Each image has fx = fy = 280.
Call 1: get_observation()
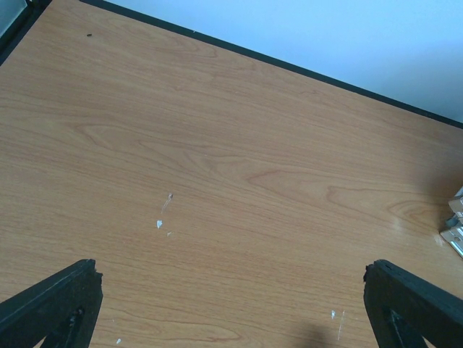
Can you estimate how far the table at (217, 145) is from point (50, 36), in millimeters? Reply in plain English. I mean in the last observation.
Roughly 258 millimeters in a straight line.

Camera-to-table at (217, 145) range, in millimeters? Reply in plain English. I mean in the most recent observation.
352 millimeters, roughly.

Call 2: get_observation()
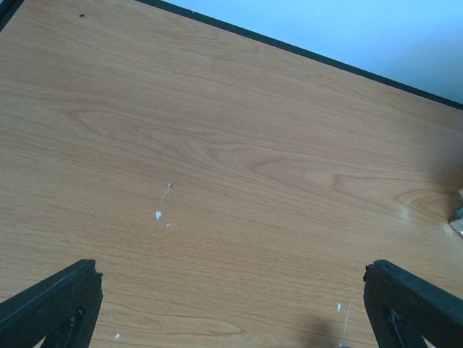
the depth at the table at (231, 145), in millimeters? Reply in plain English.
Somewhere near 333 millimeters.

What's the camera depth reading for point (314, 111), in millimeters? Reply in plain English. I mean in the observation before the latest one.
Around 422 millimeters.

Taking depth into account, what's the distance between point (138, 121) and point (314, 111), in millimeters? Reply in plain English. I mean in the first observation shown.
It's about 252 millimeters.

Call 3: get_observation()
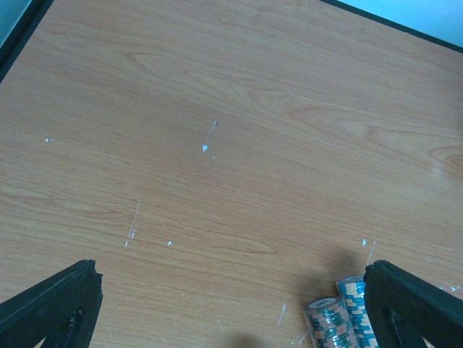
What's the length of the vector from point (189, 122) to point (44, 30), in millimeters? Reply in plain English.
198 millimeters

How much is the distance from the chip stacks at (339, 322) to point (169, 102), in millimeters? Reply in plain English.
Straight line: 279 millimeters.

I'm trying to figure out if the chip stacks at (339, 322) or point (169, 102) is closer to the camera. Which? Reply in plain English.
The chip stacks at (339, 322) are nearer.

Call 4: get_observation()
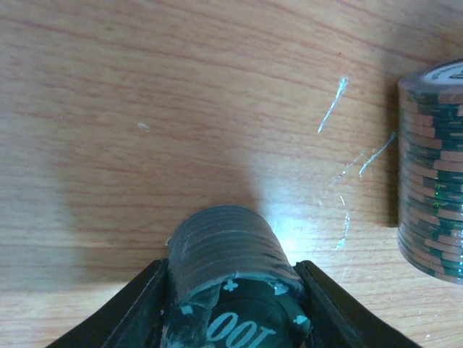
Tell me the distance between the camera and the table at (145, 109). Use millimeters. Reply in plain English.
79 millimeters from the camera.

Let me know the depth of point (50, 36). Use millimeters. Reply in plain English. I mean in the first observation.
360 millimeters or so.

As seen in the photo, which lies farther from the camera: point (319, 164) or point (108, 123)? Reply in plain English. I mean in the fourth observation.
Point (319, 164) sits farther back.

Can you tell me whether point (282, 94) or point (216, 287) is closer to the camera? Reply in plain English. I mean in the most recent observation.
Point (216, 287) is the nearer one.

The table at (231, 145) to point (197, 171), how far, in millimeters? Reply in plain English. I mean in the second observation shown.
Just about 54 millimeters.

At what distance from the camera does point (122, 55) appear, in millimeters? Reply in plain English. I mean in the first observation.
It's 376 millimeters away.

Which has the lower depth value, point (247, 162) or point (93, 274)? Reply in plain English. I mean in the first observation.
Looks like point (93, 274).

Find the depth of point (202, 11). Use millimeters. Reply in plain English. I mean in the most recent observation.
Roughly 74 millimeters from the viewpoint.

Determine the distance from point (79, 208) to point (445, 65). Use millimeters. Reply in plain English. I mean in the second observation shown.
approx 555 millimeters

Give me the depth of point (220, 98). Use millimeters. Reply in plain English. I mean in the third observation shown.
About 337 millimeters.

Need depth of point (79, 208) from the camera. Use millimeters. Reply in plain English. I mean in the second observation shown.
264 millimeters, roughly.

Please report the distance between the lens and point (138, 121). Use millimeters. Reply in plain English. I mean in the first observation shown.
It's roughly 339 millimeters from the lens.

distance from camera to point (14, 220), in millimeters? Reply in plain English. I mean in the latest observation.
79 millimeters, roughly.

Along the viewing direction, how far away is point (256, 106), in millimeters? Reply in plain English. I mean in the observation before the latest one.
It's roughly 344 millimeters from the lens.

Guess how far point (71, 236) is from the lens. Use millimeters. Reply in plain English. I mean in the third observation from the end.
It's about 253 millimeters away.

